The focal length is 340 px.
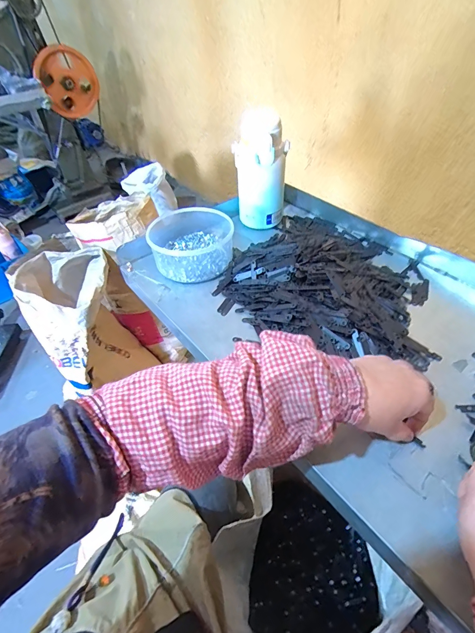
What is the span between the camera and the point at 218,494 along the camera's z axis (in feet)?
2.098

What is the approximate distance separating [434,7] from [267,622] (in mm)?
1591

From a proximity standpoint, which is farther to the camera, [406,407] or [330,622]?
[330,622]

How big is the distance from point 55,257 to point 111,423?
1.092 m

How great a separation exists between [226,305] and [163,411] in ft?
0.928

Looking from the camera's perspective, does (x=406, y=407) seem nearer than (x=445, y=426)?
Yes

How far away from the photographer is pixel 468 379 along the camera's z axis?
423 mm

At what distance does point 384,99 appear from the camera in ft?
4.034

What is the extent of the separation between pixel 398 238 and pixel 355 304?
229mm

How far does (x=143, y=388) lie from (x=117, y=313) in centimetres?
122.1

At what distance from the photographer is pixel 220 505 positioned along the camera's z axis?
629 millimetres

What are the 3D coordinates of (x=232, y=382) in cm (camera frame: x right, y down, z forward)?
(-0.4, 5.8, 30.1)

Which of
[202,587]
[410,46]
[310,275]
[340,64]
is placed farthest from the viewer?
[340,64]

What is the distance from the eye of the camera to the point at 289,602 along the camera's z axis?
62.4 cm

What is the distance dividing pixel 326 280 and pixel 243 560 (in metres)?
0.494

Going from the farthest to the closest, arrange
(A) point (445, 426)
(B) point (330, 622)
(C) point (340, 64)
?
(C) point (340, 64), (B) point (330, 622), (A) point (445, 426)

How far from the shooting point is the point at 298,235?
66.5 centimetres

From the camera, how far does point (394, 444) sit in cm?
36.9

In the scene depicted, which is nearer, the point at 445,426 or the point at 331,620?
the point at 445,426

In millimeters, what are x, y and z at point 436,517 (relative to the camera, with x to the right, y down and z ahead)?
(181, 183, 312)

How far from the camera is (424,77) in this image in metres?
1.095

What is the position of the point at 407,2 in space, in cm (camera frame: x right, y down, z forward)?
(52.1, -95.9, 104.9)

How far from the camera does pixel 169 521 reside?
1.766 ft
